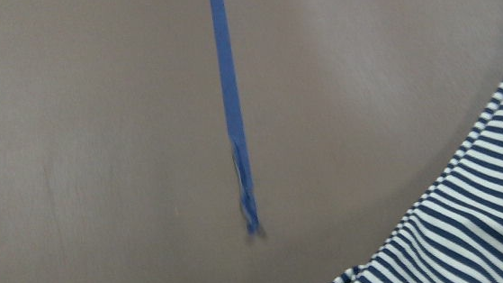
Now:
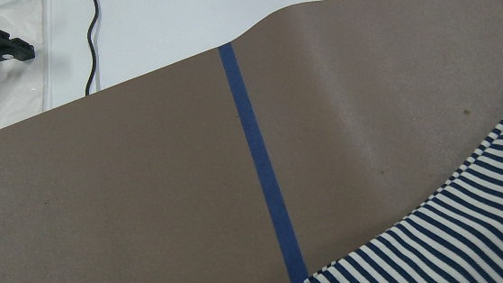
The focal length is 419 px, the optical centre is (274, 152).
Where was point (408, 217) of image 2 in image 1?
moved
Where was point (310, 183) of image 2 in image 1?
[255, 17]
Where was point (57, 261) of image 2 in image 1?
[42, 71]
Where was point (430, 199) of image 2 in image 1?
moved
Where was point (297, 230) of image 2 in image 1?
[236, 52]
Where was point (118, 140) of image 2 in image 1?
out of view
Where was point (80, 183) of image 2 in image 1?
[68, 14]
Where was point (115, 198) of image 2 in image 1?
[94, 26]
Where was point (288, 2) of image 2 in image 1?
out of view
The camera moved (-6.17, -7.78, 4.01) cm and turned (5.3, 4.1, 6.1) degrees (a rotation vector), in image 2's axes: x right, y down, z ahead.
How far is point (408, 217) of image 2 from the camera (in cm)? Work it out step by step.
Same point in image 1: it moved, so can't triangulate
Depth: about 21.4 cm
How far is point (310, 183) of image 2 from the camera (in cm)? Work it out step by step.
Same point in image 1: (255, 17)
Lens distortion: small
Corrected for the turn = (255, 17) rotated by (-5.3, -4.1, -6.1) degrees = (214, 62)
Shift in y = 62 - 183 = -121 px
Pixels from centre = 62 - 152 = -90 px
Depth = (focal length * move down - pixels from centre * move ahead) / shift = (419 * (-7.78) - (-90) * 4.01) / (-121) = (-3259.82 - (-360.9)) / (-121) = -2898.92 / (-121) = 24.0 cm
